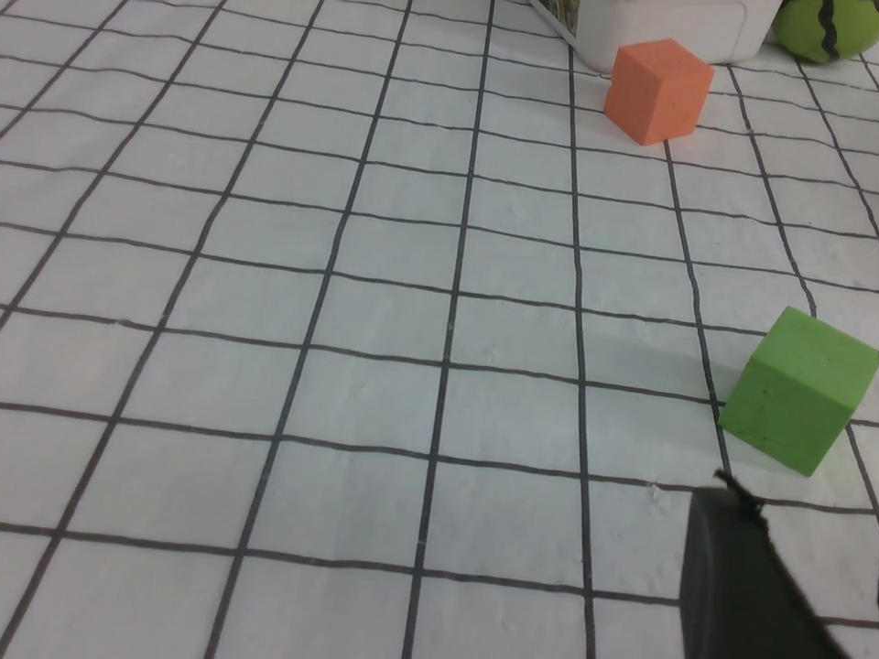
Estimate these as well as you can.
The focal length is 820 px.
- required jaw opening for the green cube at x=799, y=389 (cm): 3.5
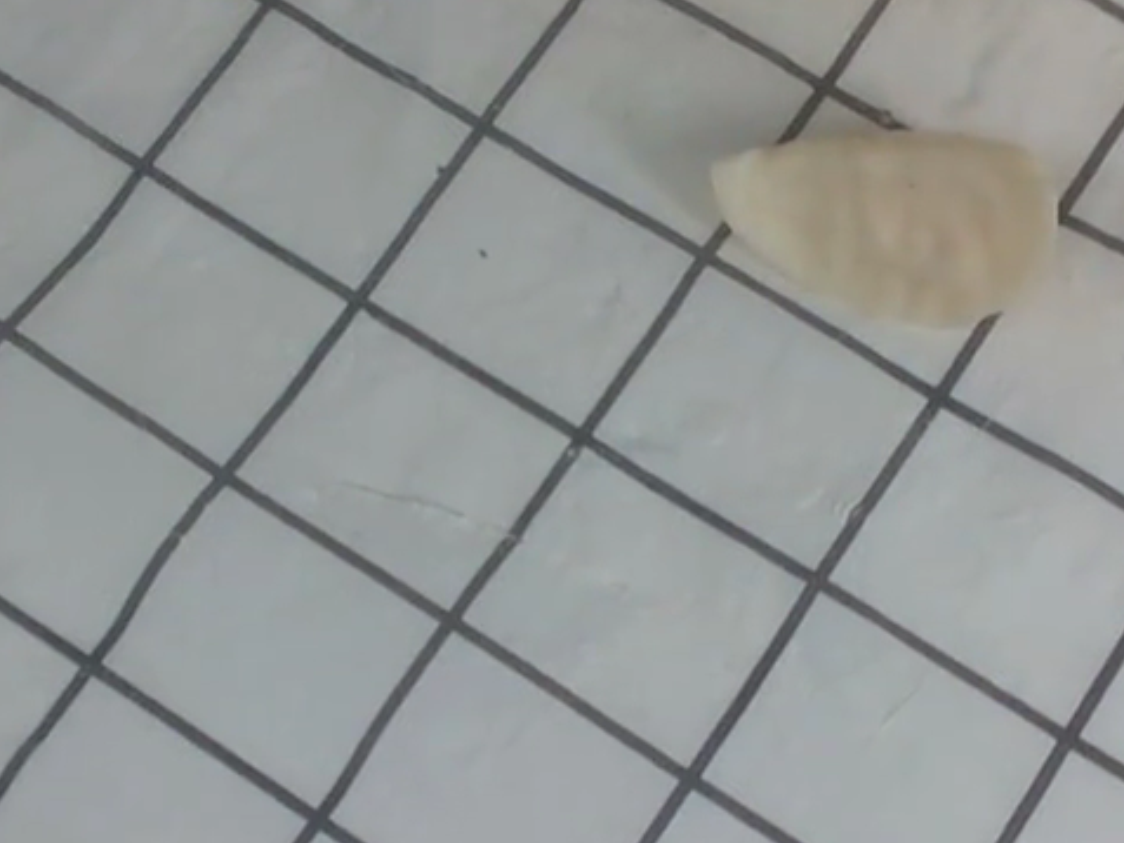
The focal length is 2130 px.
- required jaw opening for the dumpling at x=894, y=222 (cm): 3.2
